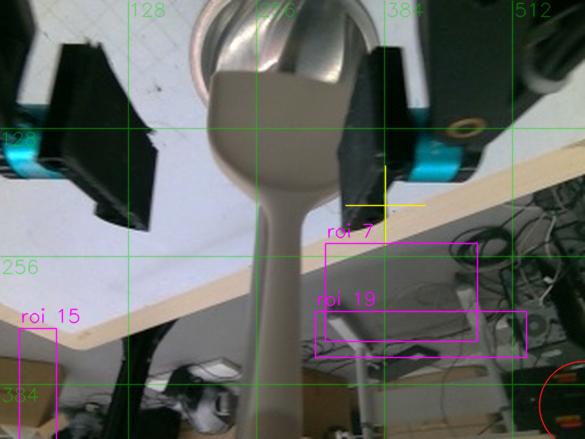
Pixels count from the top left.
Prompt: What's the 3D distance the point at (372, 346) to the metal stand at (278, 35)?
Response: Approx. 209.3 cm

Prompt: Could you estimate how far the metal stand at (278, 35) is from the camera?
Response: Approx. 28.9 cm

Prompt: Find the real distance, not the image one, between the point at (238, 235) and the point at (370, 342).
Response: Approx. 184.7 cm

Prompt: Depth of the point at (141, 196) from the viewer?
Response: Approx. 10.4 cm

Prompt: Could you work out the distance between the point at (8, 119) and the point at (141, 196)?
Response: Approx. 4.1 cm

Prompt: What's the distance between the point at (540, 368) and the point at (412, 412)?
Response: Approx. 106.8 cm

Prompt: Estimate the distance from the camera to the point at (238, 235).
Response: Approx. 47.4 cm

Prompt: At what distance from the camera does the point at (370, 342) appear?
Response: Approx. 213.7 cm

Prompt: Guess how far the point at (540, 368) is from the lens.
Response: Approx. 232.1 cm

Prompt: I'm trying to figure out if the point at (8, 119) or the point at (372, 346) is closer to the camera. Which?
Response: The point at (8, 119)

